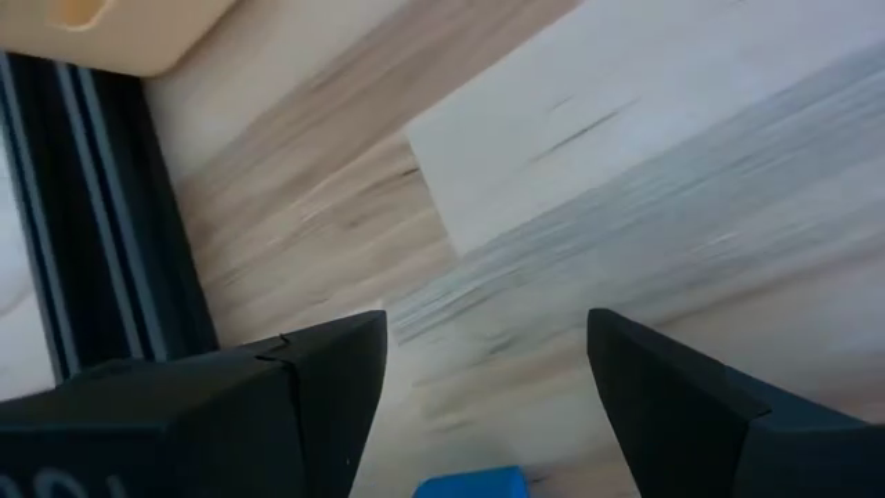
With respect to the fingers, the black frame rail is located on the left.
In the pointing direction, the distance still to close between the jaws and the black frame rail is 3 inches.
